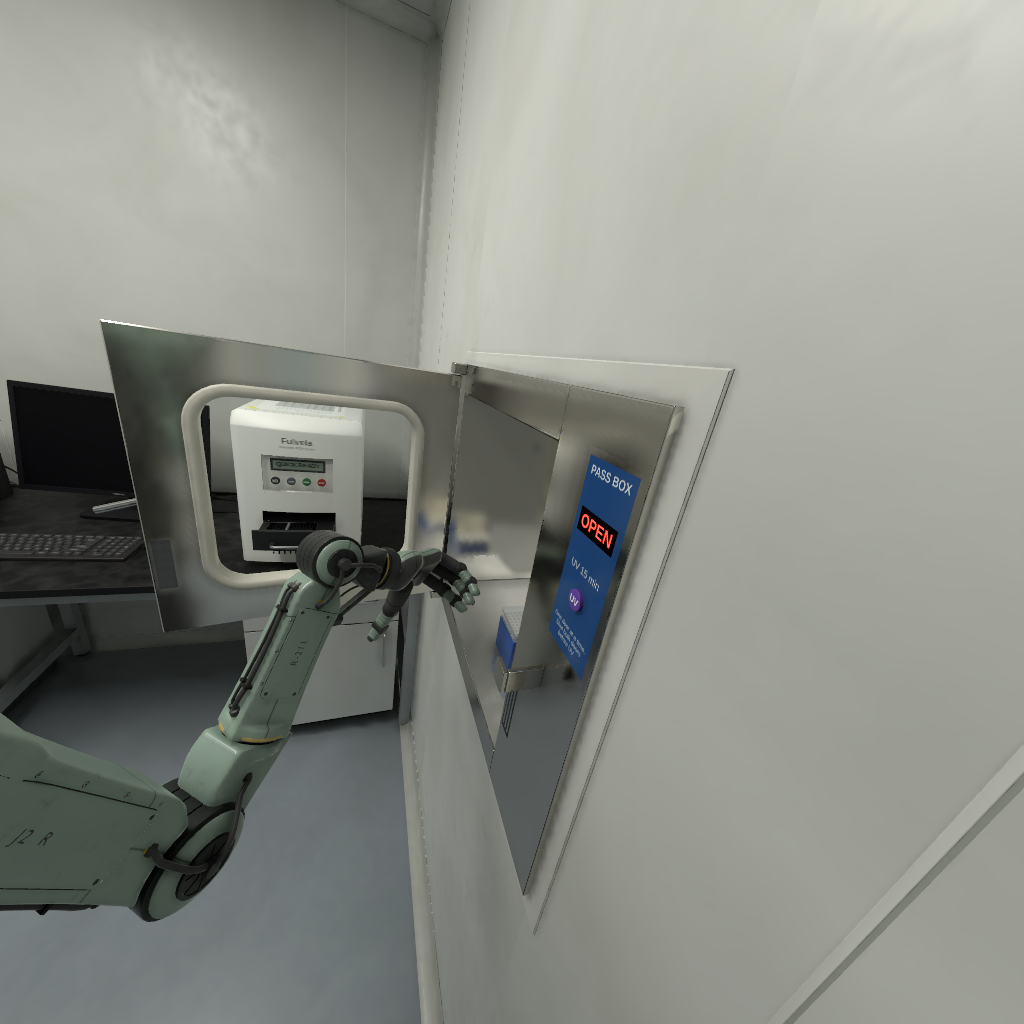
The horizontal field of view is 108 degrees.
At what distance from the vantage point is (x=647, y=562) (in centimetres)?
28.5

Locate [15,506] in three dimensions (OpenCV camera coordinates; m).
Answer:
(-1.753, -0.019, 1.314)

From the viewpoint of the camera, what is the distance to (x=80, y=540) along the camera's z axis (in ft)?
3.793

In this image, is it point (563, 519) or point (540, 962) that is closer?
point (563, 519)

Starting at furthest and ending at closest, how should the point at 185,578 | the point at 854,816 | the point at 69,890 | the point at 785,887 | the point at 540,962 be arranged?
1. the point at 185,578
2. the point at 540,962
3. the point at 69,890
4. the point at 785,887
5. the point at 854,816

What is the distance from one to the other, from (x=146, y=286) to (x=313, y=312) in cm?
53.9

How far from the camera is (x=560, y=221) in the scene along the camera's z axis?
0.441 metres

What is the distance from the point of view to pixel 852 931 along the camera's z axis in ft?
0.537

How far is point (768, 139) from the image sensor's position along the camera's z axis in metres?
0.209

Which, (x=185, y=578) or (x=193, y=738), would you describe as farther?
(x=193, y=738)

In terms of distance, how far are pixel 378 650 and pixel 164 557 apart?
906mm

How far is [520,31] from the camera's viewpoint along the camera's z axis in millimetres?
584

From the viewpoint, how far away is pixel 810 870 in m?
0.180

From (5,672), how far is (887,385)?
8.155 feet

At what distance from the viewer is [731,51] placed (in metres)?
0.232

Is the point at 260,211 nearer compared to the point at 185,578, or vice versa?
the point at 185,578

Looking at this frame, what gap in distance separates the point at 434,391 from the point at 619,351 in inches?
21.33

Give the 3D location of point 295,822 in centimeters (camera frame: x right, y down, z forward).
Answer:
(-72.7, 104.3, 125.1)

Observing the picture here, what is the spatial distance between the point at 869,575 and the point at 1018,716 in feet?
0.187

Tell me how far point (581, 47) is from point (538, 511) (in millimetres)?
777

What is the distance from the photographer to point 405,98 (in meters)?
1.378

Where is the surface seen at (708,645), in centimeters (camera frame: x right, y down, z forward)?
(12.5, 8.5, 23.7)

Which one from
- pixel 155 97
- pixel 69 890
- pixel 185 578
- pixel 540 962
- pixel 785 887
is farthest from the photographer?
pixel 155 97
